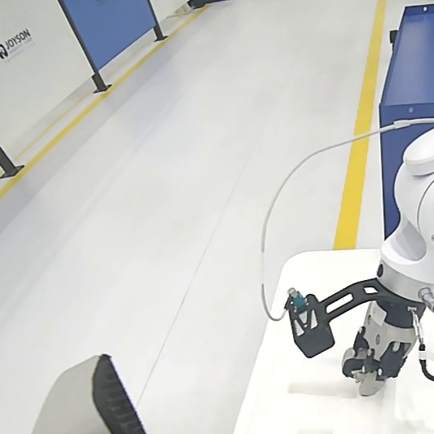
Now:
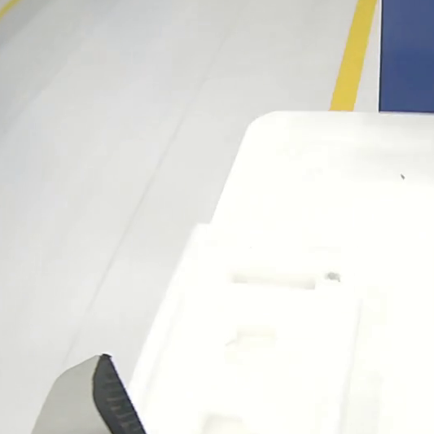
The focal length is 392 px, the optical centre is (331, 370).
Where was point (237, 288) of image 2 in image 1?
[288, 405]
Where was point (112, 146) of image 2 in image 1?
[153, 261]
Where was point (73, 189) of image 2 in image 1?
[120, 300]
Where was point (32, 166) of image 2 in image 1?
[83, 281]
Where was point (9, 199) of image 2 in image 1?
[63, 310]
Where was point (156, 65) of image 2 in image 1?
[188, 189]
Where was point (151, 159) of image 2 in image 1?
[187, 270]
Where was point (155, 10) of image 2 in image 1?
[183, 142]
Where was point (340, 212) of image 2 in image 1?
hidden
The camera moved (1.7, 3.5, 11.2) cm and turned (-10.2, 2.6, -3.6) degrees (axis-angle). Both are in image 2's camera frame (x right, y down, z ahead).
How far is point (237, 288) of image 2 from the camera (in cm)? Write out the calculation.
Same point in image 1: (288, 405)
Lens distortion: small
Without the rotation = (288, 405) rotated by (10.2, -2.6, 3.6) degrees = (270, 332)
Disparity in y = 332 − 288 = 44 px
Pixels from centre = 332 − 370 = -38 px
Depth = (focal length × move down − pixels from centre × move ahead) ÷ disparity = (392 × 3.5 − (-38) × 11.2) ÷ 44 = (1372 − (-425.6)) ÷ 44 = 1797.6 ÷ 44 = 40.9 cm
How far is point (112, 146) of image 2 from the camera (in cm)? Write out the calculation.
Same point in image 1: (153, 261)
Lens distortion: too large to triangulate
Depth by eye ≈ 154.0 cm
